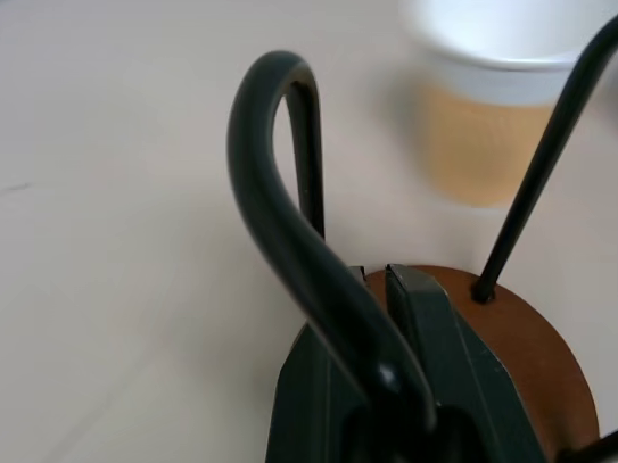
Prompt: Using depth, how far is the spot at (495,406) from the spot at (302,349)?
Response: about 0.029 m

Prompt: 0.3 m — is the spot at (466,204) closer than that to the camera?
Response: yes

Prompt: Is the spot at (486,83) or is the spot at (428,358) the farther one from the camera?
Response: the spot at (486,83)

